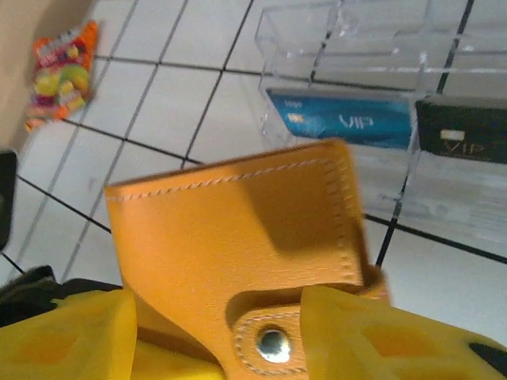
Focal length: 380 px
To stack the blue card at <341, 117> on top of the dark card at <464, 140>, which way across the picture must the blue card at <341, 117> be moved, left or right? right
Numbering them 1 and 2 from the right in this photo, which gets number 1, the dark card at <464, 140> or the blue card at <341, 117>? the dark card
